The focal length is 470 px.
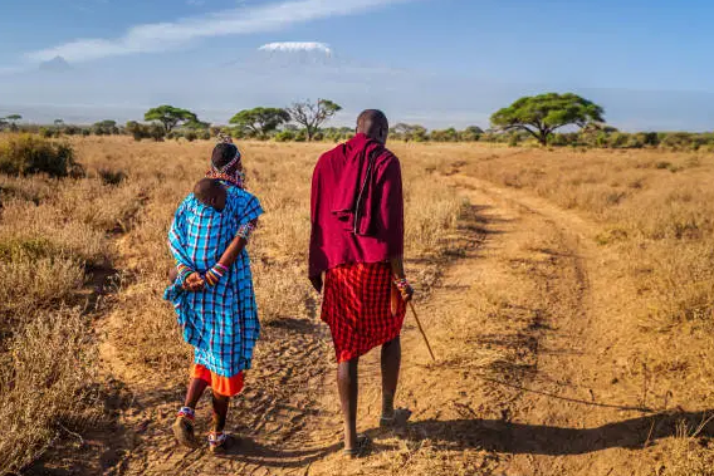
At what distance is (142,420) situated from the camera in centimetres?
328

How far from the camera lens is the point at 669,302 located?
5.02 meters

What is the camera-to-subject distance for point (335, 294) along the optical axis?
2945mm

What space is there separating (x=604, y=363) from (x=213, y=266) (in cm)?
357

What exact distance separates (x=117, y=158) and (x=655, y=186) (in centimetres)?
1715

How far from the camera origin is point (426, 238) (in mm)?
7759

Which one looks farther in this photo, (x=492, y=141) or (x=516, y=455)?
(x=492, y=141)

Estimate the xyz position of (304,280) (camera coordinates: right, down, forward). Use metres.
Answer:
(-0.66, 0.54, 5.98)

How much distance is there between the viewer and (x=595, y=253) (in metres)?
7.77

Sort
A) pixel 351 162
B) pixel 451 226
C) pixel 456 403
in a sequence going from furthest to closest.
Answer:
pixel 451 226 → pixel 456 403 → pixel 351 162

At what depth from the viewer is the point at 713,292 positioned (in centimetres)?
506

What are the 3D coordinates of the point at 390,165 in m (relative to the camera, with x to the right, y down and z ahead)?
(0.19, -0.41, 2.69)

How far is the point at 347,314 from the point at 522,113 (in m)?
45.8

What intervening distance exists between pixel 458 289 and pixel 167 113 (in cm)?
6311

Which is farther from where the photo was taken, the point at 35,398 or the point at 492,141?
the point at 492,141

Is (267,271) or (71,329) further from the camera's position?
(267,271)

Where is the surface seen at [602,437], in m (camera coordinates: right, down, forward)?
(1.68, 1.37, 3.26)

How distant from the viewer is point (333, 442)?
3.23 meters

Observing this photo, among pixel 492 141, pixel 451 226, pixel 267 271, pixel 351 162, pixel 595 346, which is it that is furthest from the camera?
pixel 492 141

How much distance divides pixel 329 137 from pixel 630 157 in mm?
38545

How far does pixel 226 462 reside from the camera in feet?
9.80

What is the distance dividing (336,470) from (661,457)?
206 cm

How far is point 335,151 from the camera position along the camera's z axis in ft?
9.51
